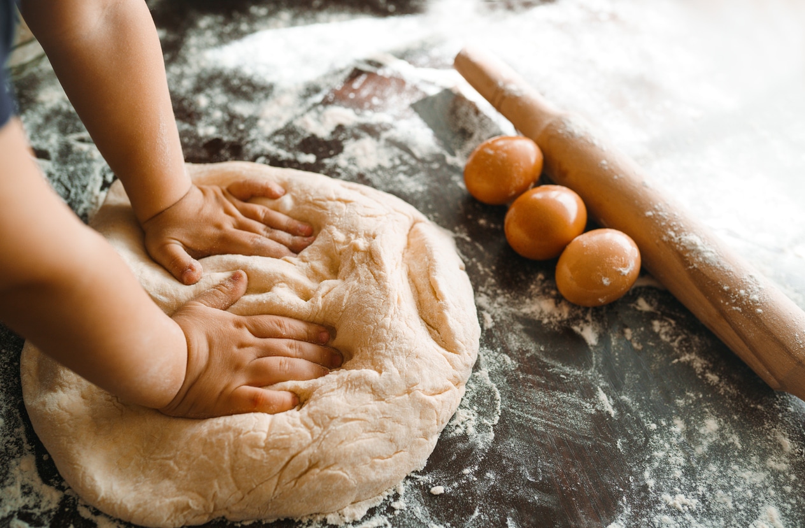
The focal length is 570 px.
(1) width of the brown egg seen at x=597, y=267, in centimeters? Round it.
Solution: 4
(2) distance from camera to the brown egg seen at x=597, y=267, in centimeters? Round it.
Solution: 33
